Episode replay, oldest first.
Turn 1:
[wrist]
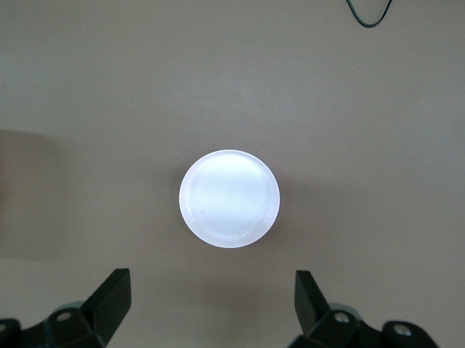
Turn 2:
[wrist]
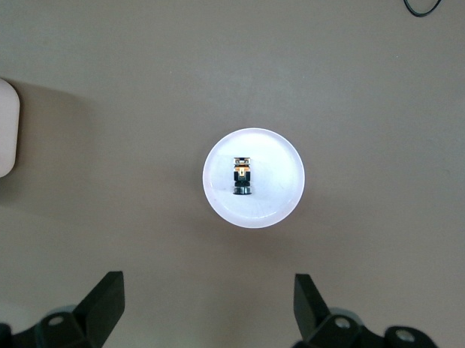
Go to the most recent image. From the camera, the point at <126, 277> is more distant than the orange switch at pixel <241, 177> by 9 centimetres.
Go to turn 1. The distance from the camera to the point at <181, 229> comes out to 55 centimetres.
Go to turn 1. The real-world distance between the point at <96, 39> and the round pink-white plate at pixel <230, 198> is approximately 38 centimetres.
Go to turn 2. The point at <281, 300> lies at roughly 58 centimetres from the camera.
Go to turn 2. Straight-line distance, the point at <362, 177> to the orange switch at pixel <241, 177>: 22 centimetres.
